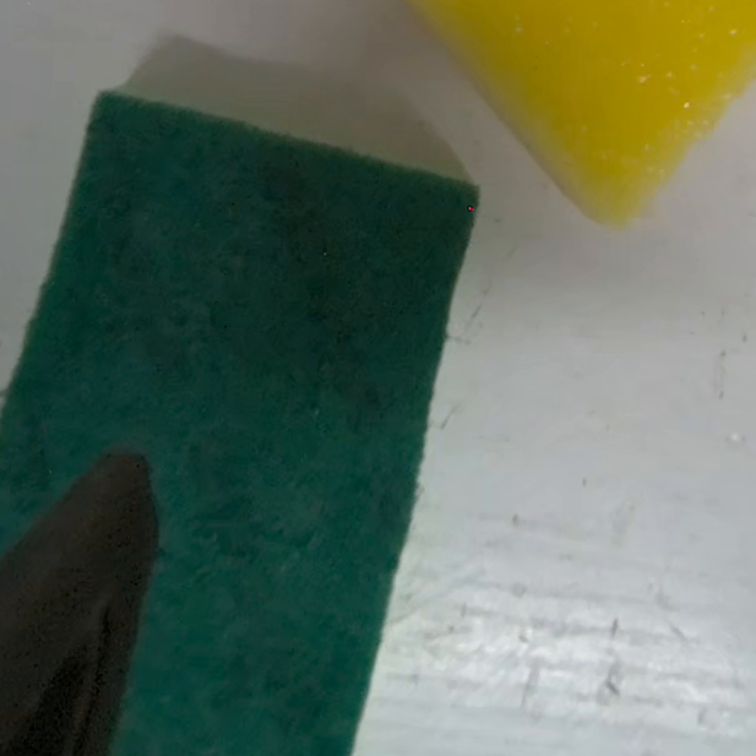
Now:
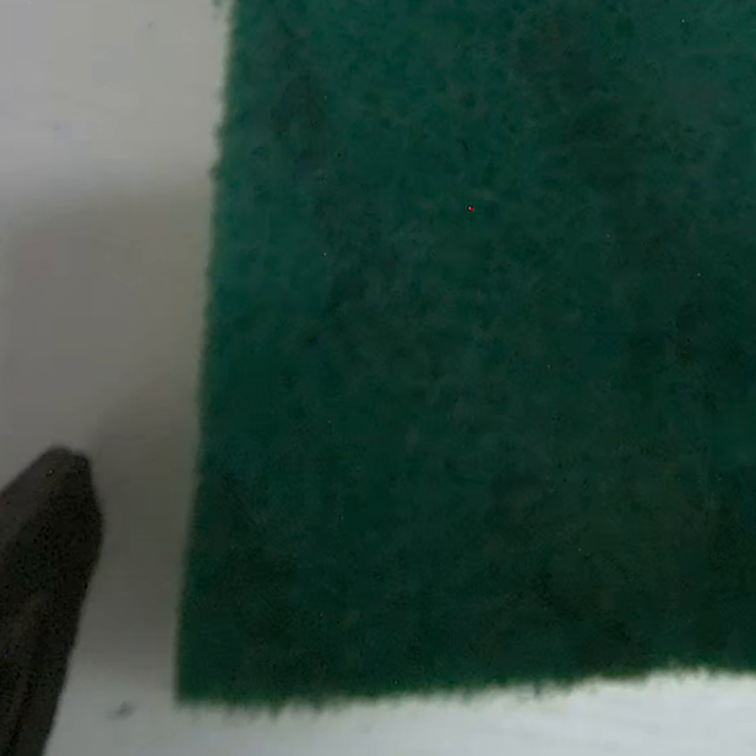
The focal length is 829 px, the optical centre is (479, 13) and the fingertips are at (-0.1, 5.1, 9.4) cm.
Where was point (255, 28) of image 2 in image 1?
[13, 419]
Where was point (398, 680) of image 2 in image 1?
out of view
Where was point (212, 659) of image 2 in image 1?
out of view
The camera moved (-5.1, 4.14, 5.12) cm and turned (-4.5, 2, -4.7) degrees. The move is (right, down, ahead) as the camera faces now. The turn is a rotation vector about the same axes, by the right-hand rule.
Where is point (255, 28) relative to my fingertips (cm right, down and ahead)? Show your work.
Same point in image 1: (13, 419)
Lens distortion: small, but non-square pixels can throw off triangulation
Depth ≈ 8.2 cm
Right of the camera = (x - centre x) · depth / focal length = (255 - 479) · 8.2 / 829 = -2.2 cm
Down from the camera = (y - centre y) · depth / focal length = (28 - 13) · 8.2 / 829 = 0.1 cm
From the fingertips = (right, down, depth) - fingertips = (-2.2, 0.1, 8.2) - (-0.1, 5.1, 9.4) = (-2.1, -5.0, -1.2) cm
Between the fingers? no
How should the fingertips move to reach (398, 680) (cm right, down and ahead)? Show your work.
Same point in image 1: out of view, so can't triangulate
Depth ≈ 8.6 cm
Right of the camera ≈ -0.8 cm
Down from the camera ≈ 6.5 cm
From the fingertips = (right, down, depth) - fingertips = (-0.8, 6.5, 8.6) - (-0.1, 5.1, 9.4) = (-0.7, 1.4, -0.8) cm
Between the fingers? yes
